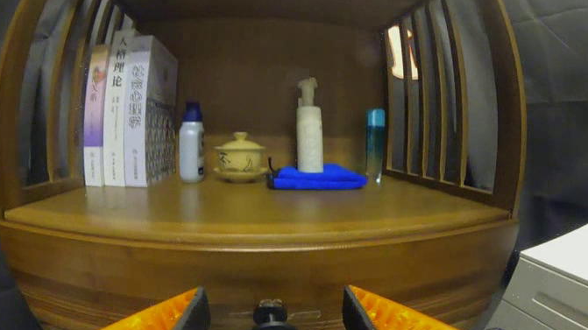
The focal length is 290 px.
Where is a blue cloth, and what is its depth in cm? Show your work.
Pixel: (335, 178)
Endpoints: (273, 176), (365, 176)
Apparent size = 365 - 273 = 92 px
Real size ≈ 12.9 cm
Depth = focal length · real size / apparent size = 290 · 12.9 / 92 = 40.7 cm
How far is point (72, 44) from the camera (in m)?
0.27
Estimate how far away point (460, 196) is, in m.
0.32
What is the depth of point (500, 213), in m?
0.23
